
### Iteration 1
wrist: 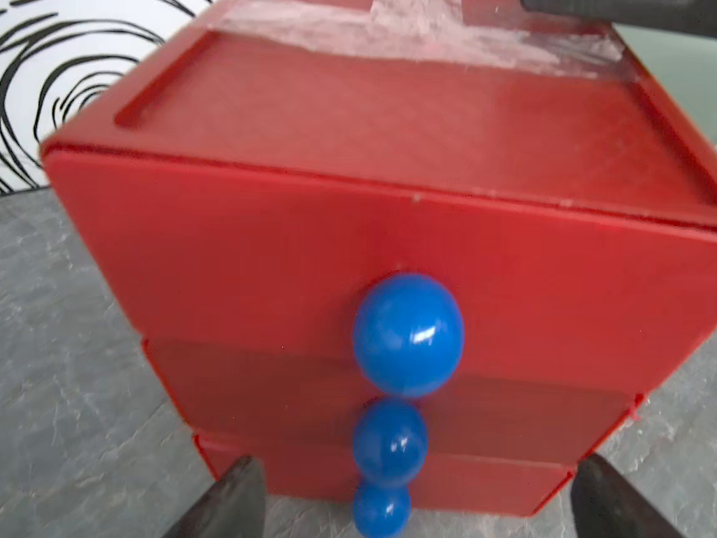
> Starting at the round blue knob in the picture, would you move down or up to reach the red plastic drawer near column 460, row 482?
Down.

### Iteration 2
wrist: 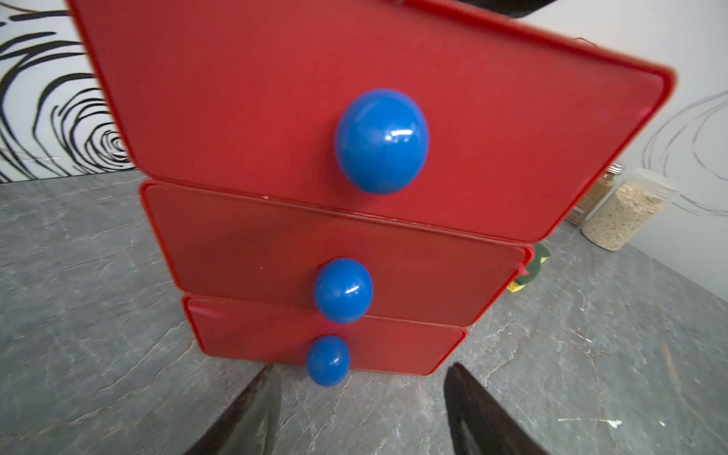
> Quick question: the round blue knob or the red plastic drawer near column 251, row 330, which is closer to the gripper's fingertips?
The round blue knob.

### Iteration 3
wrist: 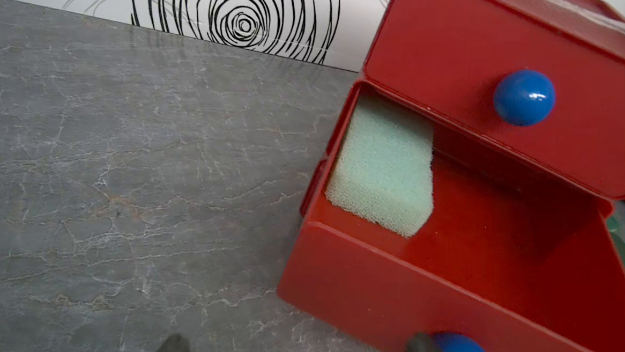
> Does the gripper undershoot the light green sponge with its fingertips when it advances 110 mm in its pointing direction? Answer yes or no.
Yes.
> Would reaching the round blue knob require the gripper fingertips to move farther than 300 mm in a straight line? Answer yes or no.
No.
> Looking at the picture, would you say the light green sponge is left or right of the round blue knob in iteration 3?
Left.
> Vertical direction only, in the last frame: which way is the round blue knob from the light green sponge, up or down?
Up.
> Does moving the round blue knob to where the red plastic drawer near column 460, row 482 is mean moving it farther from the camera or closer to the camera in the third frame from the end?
Farther.
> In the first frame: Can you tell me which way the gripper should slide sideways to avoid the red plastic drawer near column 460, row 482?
Left.
